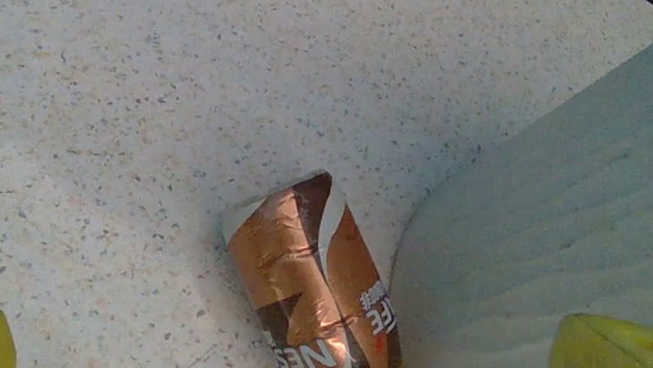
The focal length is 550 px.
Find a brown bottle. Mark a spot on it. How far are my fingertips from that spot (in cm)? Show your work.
Where the fingertips would meet: pixel (280, 340), depth ≈ 9.3 cm
Brown bottle: pixel (315, 337), depth ≈ 22.7 cm
Forward = object depth − fingertip depth = 22.7 − 9.3 = 13.4 cm
Right of the fingertips ≈ 1.7 cm
Down from the fingertips ≈ 4.8 cm
Total distance = √(forward² + right² + down²) = √(13.4² + 1.7² + 4.8²) = 14.3 cm
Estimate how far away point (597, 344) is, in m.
0.080
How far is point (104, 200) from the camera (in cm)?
26.7
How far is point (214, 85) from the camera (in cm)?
31.5
